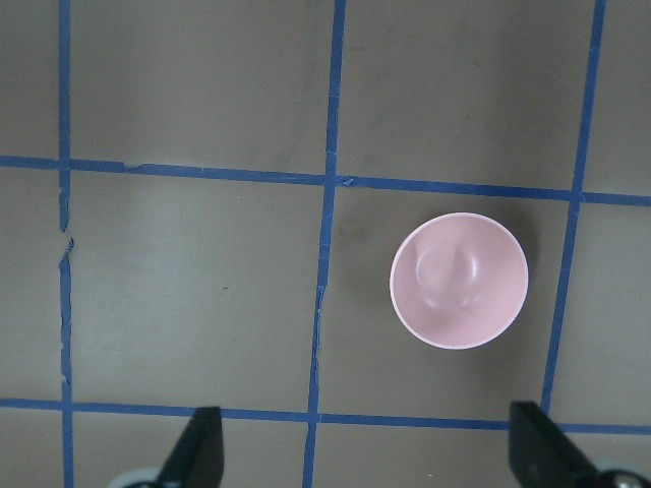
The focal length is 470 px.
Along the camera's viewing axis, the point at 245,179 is forty-four centimetres out.
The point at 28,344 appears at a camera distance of forty-six centimetres.
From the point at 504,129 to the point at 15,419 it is fifty-five centimetres.
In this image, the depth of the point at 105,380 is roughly forty-six centimetres.
